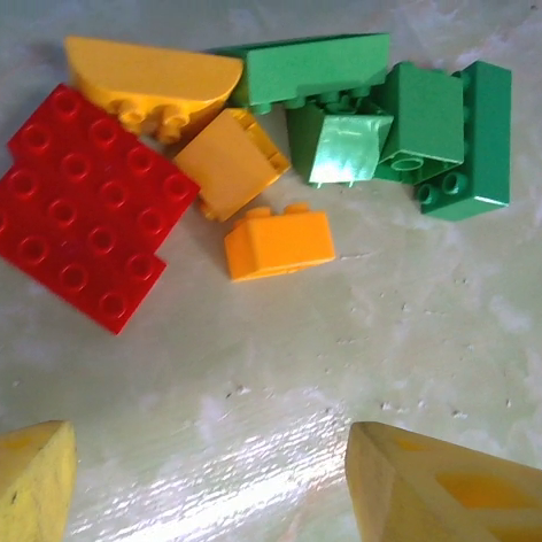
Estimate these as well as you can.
Query: Measured horizontally, which side edge of the photo is a longer distance from the red lego at 86,203: right or left?
Result: right
Query: If the small orange plastic brick at 232,160 stays put and the red lego at 86,203 is nudged sideways toward it, is the red lego at 86,203 nudged left or right?
Result: right
